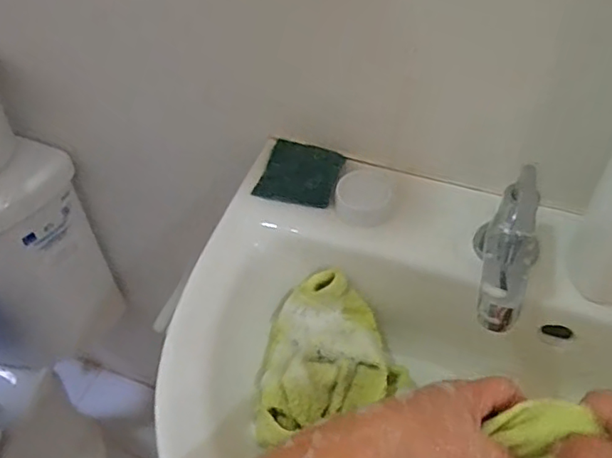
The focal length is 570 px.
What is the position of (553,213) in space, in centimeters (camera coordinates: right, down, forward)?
(21.1, -1.3, 48.7)

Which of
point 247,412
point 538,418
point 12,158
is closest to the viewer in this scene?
point 538,418

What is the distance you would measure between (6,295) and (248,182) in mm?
461

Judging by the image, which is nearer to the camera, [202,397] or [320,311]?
[202,397]

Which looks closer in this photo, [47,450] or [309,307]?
[309,307]

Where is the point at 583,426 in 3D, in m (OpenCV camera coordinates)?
(0.150, 0.106, 0.307)

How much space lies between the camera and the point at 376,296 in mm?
519

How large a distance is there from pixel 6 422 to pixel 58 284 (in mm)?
277

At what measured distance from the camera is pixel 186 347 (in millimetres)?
444

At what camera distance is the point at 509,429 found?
334mm

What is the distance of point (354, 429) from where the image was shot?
1.063 ft

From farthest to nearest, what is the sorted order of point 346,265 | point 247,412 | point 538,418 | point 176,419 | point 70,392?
point 70,392, point 346,265, point 247,412, point 176,419, point 538,418

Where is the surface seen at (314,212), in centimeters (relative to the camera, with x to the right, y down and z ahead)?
(0.8, -1.4, 50.9)

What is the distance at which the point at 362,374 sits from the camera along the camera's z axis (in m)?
0.474

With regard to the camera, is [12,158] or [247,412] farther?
[12,158]

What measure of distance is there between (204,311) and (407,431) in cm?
20.5

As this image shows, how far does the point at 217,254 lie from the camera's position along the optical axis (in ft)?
1.591

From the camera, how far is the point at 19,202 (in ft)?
2.206

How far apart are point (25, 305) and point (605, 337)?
740 mm

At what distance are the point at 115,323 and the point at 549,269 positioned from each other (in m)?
0.723

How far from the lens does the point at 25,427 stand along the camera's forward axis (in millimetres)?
1082

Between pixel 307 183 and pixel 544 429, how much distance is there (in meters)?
0.284

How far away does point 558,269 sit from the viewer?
467mm
